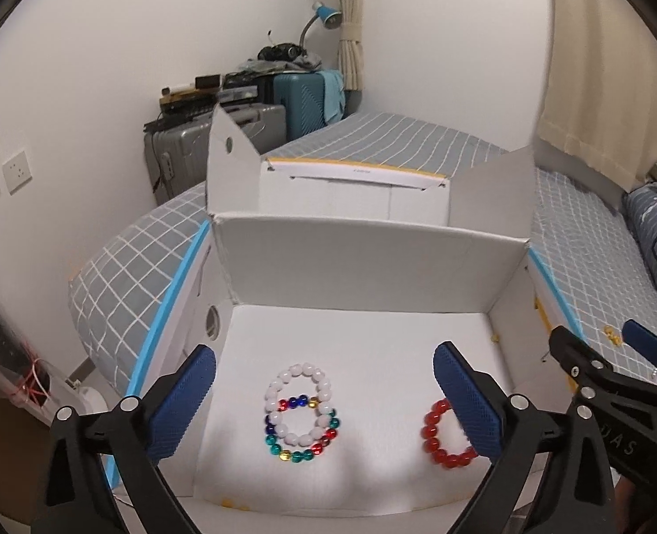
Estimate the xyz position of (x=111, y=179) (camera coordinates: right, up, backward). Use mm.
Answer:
(-668, 277, -604)

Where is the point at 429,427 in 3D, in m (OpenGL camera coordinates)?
(0.092, -0.143, -0.201)

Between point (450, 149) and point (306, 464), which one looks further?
point (450, 149)

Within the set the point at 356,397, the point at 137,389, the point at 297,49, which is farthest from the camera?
the point at 297,49

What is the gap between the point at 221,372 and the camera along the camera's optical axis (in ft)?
0.79

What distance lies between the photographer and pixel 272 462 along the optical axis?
0.18 m

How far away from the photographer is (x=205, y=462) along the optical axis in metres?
0.17

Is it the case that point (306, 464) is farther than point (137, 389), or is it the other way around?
point (306, 464)

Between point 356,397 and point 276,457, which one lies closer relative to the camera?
point 276,457

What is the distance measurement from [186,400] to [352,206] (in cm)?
41.5

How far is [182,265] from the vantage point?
0.589ft

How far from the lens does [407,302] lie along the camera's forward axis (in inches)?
11.77

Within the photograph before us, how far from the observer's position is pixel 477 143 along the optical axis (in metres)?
0.94

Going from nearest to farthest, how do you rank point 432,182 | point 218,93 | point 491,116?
point 432,182, point 218,93, point 491,116

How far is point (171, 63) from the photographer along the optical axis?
58.1 centimetres

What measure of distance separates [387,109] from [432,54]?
1.229ft

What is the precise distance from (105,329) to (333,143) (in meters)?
0.82

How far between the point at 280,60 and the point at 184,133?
0.56m

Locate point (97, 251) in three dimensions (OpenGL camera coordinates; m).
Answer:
(-0.747, 0.057, -0.640)

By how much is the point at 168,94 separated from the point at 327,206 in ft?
2.11

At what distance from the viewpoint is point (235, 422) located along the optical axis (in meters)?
0.20

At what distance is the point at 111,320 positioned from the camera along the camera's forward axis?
0.877ft

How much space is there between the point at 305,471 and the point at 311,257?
7.68 inches
